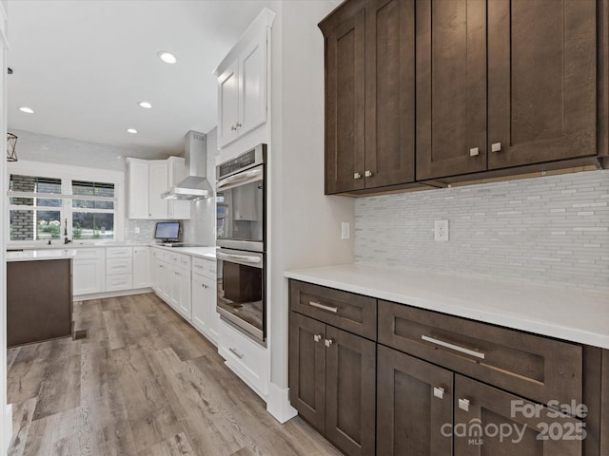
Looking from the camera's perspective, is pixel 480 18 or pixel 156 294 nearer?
pixel 480 18

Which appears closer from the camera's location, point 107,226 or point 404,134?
point 404,134

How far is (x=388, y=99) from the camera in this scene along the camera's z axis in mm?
1525

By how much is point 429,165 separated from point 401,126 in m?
0.27

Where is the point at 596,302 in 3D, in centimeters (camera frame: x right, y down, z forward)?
(102, 26, 100)

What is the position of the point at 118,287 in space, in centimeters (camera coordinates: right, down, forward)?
(-325, 104, 501)

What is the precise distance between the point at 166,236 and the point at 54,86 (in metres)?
2.99

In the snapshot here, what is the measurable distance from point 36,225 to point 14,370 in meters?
3.53

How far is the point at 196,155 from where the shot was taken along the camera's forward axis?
4715 millimetres

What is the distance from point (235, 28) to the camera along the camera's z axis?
92.3 inches

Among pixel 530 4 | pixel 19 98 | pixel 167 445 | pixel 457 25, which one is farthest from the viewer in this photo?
pixel 19 98

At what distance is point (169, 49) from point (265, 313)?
8.19 feet

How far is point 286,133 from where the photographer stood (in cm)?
174

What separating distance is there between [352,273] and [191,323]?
2477 mm

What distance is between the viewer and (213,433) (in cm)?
163

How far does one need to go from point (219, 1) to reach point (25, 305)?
136 inches

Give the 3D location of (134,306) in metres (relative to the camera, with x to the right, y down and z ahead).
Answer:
(-2.61, 1.21, 4.41)

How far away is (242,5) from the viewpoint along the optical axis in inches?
82.7

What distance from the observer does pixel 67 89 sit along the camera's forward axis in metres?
3.31

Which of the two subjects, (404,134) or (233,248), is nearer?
(404,134)

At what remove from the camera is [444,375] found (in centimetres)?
98

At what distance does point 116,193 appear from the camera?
5500mm

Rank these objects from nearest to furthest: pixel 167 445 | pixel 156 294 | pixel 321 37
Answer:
1. pixel 167 445
2. pixel 321 37
3. pixel 156 294
